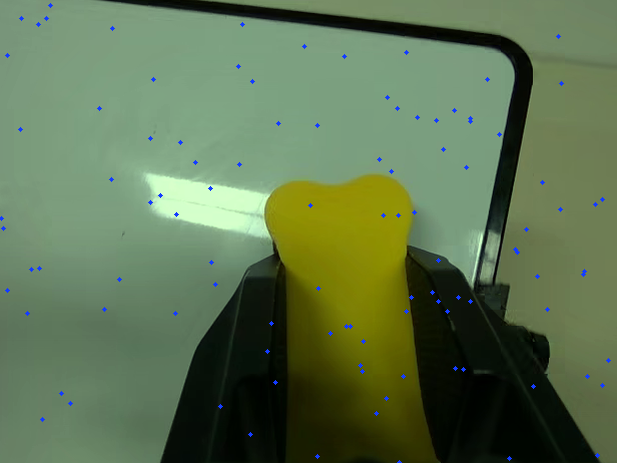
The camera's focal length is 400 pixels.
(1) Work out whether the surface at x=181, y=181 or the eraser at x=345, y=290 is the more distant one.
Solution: The surface at x=181, y=181.
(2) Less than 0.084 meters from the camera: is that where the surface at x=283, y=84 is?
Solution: No.
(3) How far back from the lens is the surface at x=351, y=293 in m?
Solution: 0.088 meters.
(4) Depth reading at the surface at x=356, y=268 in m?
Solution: 0.090 meters.
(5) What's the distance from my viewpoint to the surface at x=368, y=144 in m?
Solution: 0.113 meters.
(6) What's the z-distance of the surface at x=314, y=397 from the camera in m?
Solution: 0.086 meters.
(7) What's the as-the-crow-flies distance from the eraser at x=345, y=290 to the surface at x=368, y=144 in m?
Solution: 0.046 meters.
